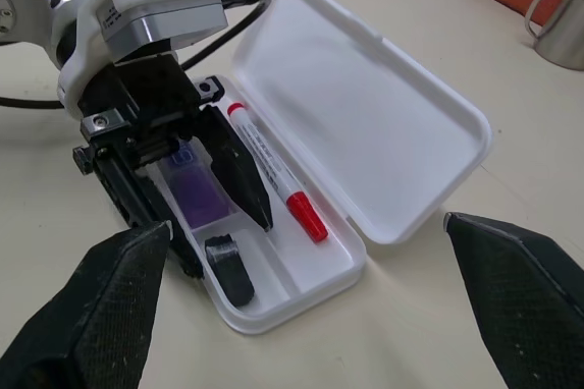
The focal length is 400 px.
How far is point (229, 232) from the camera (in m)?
0.235
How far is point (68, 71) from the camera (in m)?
0.184
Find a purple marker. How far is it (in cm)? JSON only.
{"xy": [195, 190], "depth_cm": 24.9}
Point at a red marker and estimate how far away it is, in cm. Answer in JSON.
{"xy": [269, 169], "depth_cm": 26.8}
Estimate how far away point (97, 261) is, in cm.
7.5
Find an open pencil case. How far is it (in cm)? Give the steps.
Position in the image: (378, 126)
Endpoints: (210, 293), (399, 48)
Apparent size = √((399 − 210)² + (293 − 48)²) = 309 px
Actual size ≈ 16.4 cm
Depth = focal length × actual size / apparent size = 400 × 16.4 / 309 = 21.2 cm
